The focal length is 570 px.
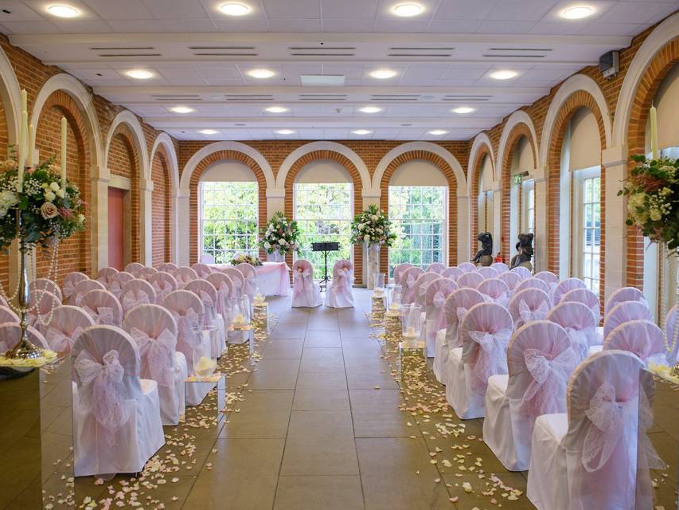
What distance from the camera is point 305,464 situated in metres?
3.91

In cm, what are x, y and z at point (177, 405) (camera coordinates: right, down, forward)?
(-135, 125, 477)

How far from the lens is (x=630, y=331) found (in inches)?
134

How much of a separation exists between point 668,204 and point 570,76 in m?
6.92

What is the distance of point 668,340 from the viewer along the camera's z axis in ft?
14.1

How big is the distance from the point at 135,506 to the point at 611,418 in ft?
8.74

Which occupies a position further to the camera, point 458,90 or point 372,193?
point 372,193

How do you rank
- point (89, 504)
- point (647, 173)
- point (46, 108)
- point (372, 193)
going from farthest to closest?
1. point (372, 193)
2. point (46, 108)
3. point (89, 504)
4. point (647, 173)

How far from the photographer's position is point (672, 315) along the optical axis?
174 inches

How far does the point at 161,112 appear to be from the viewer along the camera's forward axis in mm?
11476

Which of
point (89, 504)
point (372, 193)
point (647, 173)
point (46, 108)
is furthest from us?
point (372, 193)

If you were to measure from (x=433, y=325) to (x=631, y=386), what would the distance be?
14.1ft

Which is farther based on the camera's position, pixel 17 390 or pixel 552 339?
pixel 552 339

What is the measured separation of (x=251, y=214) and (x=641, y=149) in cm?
1044

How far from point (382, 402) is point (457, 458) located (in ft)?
4.51

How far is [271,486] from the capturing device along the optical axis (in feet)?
11.8

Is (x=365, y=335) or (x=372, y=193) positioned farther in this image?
(x=372, y=193)

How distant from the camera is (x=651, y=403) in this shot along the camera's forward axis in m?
2.51

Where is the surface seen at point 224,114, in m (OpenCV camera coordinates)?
(-2.34, -2.87, 11.64)

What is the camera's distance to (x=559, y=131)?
953cm

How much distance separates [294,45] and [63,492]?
5.63 metres

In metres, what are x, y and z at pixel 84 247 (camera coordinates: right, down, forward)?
(-4.25, -0.13, 9.53)

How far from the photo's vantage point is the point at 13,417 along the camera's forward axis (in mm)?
2866
